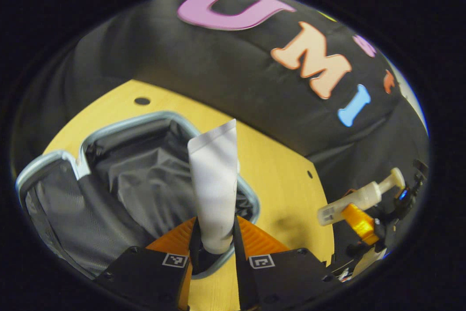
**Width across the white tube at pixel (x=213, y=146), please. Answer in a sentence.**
For the white tube at pixel (x=213, y=146), the width is 29 mm.

